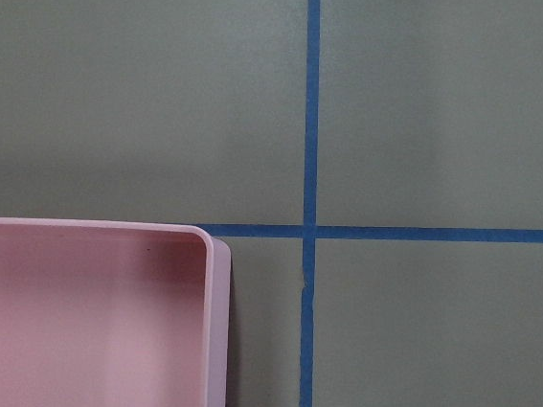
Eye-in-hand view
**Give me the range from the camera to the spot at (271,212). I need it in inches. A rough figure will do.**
Looking through the camera, the spot at (271,212) is about 14in away.

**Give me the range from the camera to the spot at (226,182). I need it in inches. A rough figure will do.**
Looking through the camera, the spot at (226,182) is about 15in away.

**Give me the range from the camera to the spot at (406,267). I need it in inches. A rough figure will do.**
Looking through the camera, the spot at (406,267) is about 14in away.

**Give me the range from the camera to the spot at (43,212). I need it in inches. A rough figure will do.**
Looking through the camera, the spot at (43,212) is about 15in away.

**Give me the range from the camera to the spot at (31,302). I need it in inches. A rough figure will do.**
Looking through the camera, the spot at (31,302) is about 15in away.

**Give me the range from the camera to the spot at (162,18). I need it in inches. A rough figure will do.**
Looking through the camera, the spot at (162,18) is about 15in away.

